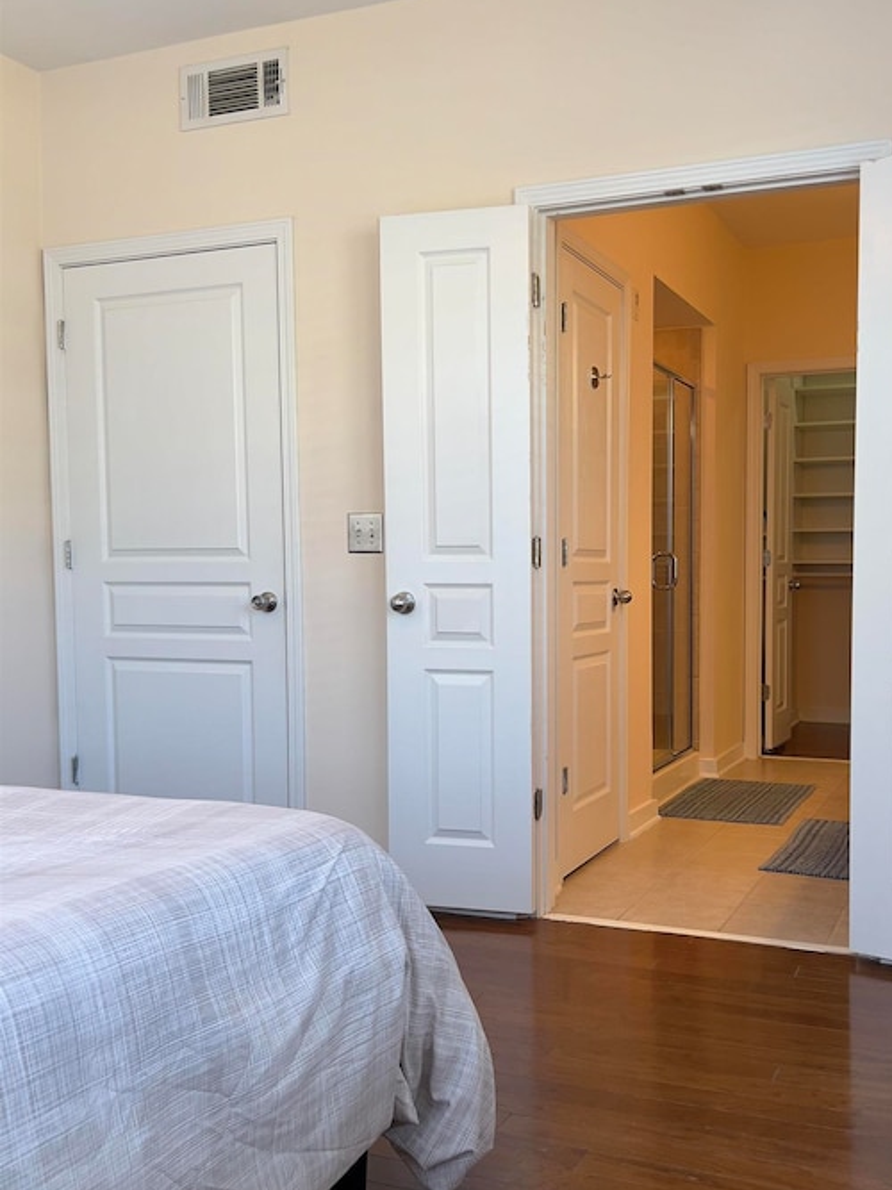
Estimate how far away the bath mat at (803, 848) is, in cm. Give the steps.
Opposite edges: (762, 866), (849, 865)
Physical size: about 32.4 cm
Size in the image = sqrt((849 - 762)^2 + (866 - 865)^2) = 87 px
Focal length: about 1080 px
Depth = focal length * physical size / size in the image = 1080 * 32.4 / 87 = 402.2 cm
